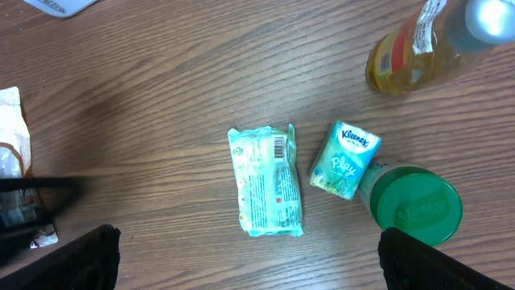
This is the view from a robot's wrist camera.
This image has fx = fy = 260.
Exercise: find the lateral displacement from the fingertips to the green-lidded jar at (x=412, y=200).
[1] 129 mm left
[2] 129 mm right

[2]

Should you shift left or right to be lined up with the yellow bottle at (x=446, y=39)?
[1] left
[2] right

[2]

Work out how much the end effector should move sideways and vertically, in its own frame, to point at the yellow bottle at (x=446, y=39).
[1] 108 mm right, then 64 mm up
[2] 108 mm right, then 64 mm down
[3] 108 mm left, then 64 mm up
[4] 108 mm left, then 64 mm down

[1]

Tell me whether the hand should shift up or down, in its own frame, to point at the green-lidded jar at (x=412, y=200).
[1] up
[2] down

[2]

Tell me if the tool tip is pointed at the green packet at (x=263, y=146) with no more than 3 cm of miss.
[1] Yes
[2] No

[2]

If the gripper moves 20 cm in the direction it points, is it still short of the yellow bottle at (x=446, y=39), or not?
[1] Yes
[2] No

[2]

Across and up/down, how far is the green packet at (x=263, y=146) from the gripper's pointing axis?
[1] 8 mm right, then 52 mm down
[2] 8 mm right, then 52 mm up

[1]

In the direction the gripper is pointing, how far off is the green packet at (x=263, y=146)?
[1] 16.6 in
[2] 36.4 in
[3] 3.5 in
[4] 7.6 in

[4]

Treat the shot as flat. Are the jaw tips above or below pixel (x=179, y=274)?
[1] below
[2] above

[2]

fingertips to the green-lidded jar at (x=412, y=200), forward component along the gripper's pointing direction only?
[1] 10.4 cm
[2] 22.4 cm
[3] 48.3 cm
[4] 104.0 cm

[1]

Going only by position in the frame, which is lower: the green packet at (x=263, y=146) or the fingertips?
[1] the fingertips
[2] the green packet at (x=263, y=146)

[1]

